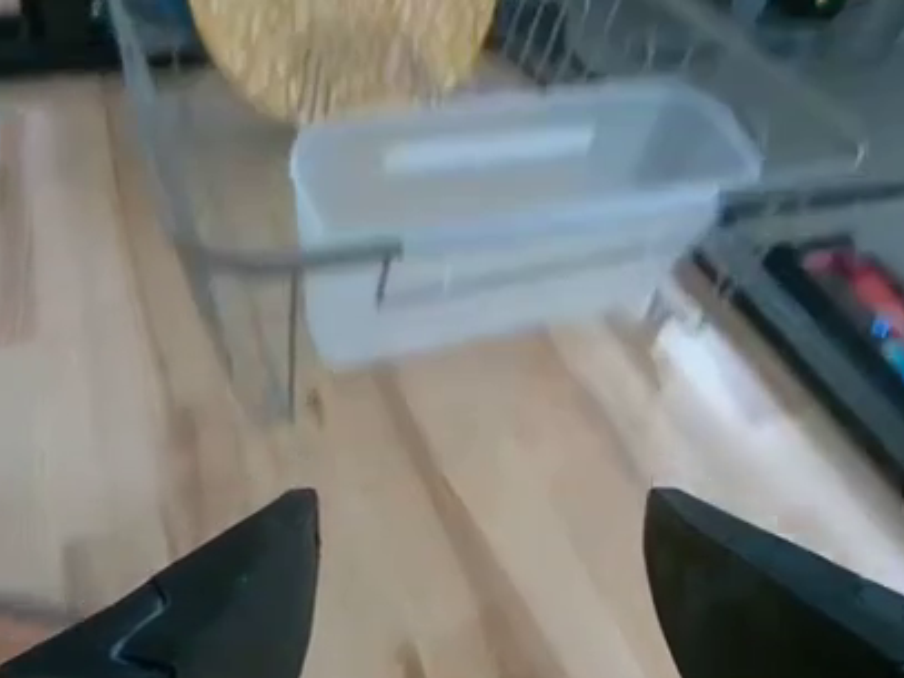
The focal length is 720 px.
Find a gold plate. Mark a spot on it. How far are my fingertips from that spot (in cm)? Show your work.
Where the fingertips would meet: at (507, 519), depth ≈ 10.9 cm
Gold plate: at (318, 58), depth ≈ 49.7 cm
Forward = object depth − fingertip depth = 49.7 − 10.9 = 38.8 cm
Right of the fingertips ≈ -9.3 cm
Down from the fingertips ≈ -25.3 cm
Straight-line distance = √(forward² + right² + down²) = √(38.8² + (-9.3)² + (-25.3)²) = 47.2 cm
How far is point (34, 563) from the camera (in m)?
0.304
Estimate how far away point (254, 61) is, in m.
0.482
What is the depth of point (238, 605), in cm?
7.1
